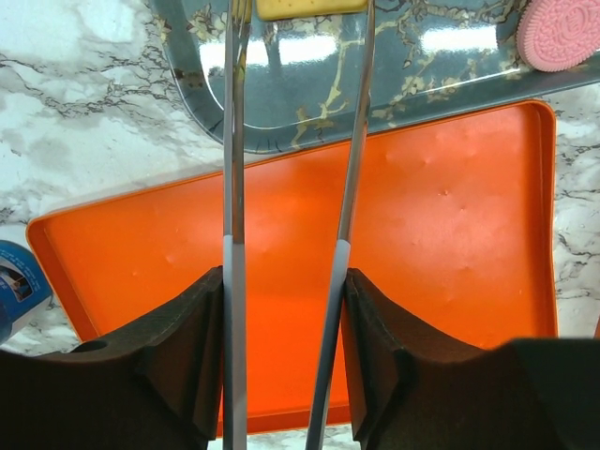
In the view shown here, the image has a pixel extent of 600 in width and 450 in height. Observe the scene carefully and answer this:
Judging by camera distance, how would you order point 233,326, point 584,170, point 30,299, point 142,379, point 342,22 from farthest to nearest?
point 30,299, point 584,170, point 342,22, point 233,326, point 142,379

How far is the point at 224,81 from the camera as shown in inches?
7.97

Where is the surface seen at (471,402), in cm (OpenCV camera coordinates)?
(1.9, 2.0, 4.2)

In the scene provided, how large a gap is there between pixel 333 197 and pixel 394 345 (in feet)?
0.53

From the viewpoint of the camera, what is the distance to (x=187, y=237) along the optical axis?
0.24m

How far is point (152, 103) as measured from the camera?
0.702 feet

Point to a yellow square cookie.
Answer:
[297, 7]

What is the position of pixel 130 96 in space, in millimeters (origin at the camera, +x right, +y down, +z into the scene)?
(-101, -78, 213)

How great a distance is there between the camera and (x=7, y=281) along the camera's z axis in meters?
0.23

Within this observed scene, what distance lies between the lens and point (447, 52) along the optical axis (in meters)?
0.19

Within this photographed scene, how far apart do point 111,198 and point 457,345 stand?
21.7cm

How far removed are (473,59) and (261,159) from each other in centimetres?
12.6

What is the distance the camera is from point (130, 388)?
58 millimetres

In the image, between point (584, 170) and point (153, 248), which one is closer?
point (584, 170)

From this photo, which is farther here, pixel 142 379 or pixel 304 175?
pixel 304 175

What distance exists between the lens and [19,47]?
0.21 meters

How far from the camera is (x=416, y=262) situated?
236 millimetres

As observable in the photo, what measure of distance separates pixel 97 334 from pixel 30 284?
6.0 centimetres
